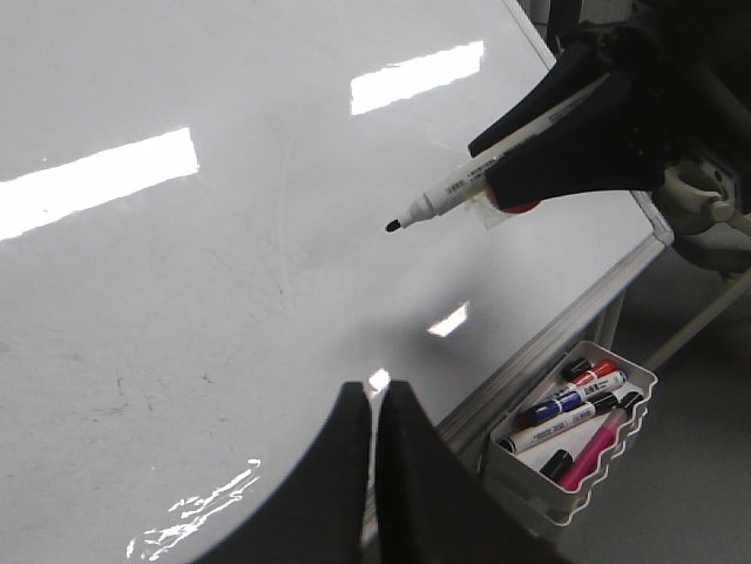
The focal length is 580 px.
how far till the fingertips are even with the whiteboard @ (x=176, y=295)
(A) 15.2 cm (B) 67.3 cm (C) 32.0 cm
A
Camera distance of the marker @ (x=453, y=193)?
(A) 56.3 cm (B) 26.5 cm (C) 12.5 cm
B
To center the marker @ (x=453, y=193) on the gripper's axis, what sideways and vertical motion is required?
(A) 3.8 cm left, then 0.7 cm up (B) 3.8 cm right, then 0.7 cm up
B
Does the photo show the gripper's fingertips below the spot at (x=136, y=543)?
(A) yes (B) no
B
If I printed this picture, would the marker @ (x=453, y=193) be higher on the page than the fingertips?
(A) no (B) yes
B
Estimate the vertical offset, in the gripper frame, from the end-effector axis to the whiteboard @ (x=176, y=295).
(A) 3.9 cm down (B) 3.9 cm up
A
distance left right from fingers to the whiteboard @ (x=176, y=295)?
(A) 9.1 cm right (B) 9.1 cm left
B
